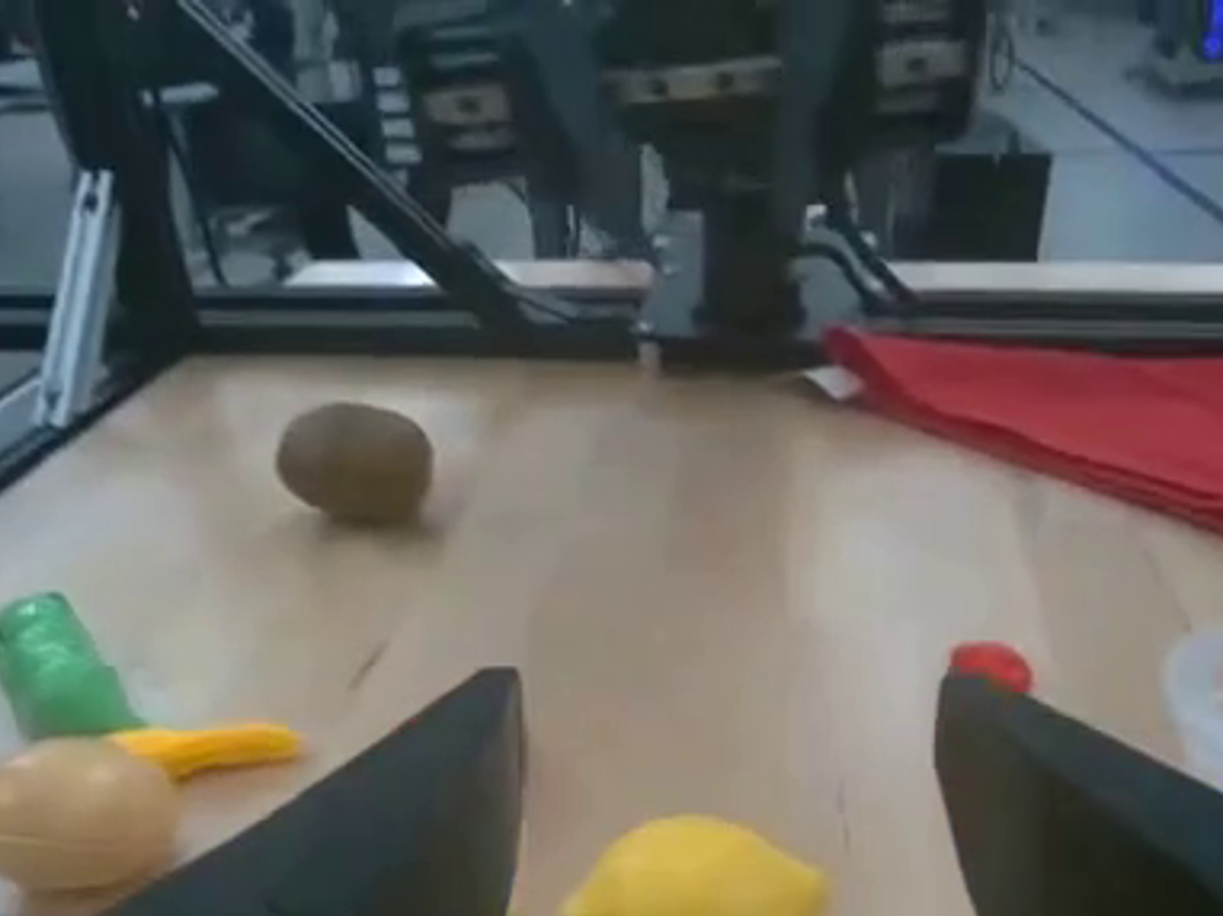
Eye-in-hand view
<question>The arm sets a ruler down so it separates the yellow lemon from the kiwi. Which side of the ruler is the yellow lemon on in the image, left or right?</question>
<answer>right</answer>
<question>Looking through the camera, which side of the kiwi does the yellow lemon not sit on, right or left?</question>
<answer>left</answer>
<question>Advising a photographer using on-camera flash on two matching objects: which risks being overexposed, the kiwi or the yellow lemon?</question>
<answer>the yellow lemon</answer>
